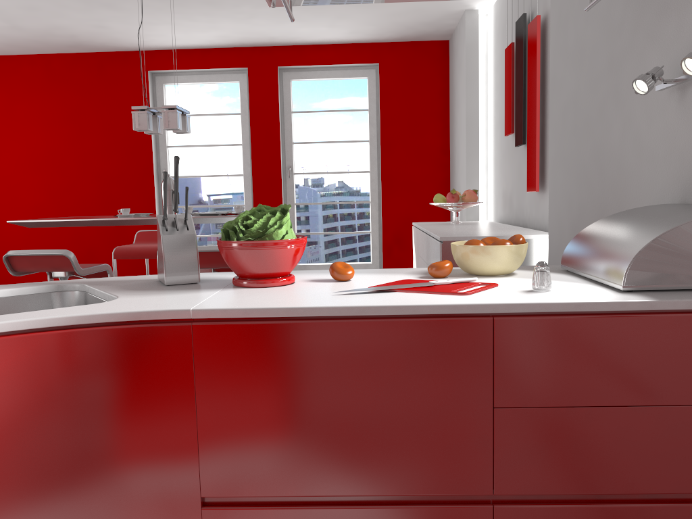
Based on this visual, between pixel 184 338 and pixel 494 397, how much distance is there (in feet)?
2.07

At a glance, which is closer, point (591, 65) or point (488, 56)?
point (591, 65)

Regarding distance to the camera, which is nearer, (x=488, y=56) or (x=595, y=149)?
(x=595, y=149)

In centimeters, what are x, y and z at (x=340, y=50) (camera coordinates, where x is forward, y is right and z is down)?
(589, -5, -206)

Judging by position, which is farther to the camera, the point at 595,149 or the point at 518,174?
the point at 518,174

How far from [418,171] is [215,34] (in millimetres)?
2310

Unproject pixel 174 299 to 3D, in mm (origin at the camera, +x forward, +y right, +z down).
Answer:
(1326, -380, 87)

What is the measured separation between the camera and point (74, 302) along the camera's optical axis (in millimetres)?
1630

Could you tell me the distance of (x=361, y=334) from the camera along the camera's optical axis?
1193mm

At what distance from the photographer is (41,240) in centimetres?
619

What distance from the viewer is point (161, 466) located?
4.03 feet

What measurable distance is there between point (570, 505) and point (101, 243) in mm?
5821

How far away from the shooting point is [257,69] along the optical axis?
19.5 ft

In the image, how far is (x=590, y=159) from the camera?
225 centimetres

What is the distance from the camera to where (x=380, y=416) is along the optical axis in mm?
1209

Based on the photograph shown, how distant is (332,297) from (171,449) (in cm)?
45

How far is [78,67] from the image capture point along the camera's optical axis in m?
6.00

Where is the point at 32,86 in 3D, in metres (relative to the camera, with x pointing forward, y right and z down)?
(6.03, -3.16, -1.74)

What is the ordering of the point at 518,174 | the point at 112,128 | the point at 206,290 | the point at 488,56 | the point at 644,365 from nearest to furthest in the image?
the point at 644,365
the point at 206,290
the point at 518,174
the point at 488,56
the point at 112,128

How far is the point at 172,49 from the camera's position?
5.95 meters

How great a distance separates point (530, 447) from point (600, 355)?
23 cm

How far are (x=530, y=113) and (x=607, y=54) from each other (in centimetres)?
153

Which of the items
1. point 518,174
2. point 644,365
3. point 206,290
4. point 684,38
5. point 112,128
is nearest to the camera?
point 644,365
